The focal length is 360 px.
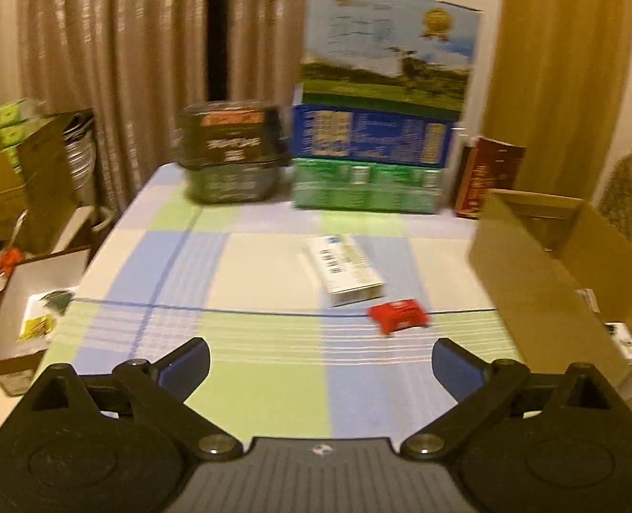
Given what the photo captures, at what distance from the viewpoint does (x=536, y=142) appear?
779mm

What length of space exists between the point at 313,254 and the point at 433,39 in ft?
1.250

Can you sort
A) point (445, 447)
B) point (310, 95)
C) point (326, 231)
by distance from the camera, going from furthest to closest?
point (326, 231)
point (310, 95)
point (445, 447)

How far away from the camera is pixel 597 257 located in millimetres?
452

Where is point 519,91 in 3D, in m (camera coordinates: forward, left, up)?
(0.694, -0.491, 0.401)

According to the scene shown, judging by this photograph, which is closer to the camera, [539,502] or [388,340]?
[539,502]

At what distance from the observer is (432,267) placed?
0.522m

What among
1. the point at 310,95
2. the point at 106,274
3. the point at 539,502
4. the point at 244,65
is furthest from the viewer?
the point at 244,65

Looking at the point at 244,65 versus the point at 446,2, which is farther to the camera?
the point at 244,65

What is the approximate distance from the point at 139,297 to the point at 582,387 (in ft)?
1.548

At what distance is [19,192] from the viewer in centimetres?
79.9

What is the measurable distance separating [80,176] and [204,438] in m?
1.580

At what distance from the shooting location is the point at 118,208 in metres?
1.562

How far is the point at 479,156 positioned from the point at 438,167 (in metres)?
0.078

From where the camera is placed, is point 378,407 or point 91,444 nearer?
point 91,444

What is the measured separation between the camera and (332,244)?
0.511 m

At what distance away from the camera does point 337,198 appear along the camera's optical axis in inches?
24.45

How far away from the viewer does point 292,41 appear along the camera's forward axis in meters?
1.311

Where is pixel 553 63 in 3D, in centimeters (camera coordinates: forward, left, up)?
(64.6, -59.2, 48.4)

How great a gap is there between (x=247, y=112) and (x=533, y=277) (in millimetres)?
485

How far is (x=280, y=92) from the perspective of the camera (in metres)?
1.430

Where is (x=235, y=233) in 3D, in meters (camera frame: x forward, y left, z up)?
(0.564, 0.129, 0.037)

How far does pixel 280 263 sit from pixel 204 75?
3.914 ft
